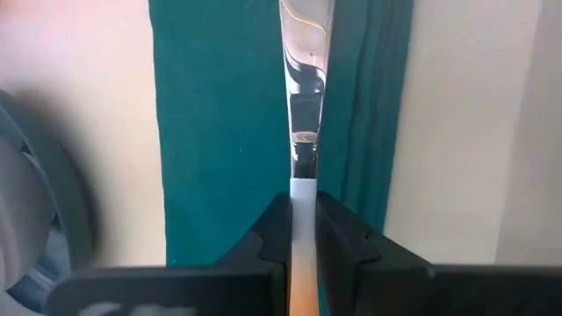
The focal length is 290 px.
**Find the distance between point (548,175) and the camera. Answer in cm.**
Roughly 9.1cm

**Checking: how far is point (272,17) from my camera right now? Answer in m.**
Roughly 0.122m

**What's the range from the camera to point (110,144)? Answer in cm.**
Roughly 21.1cm

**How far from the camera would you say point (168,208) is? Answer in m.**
Roughly 0.182m

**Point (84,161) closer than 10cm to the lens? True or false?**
False

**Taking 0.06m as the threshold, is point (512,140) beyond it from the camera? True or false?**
True

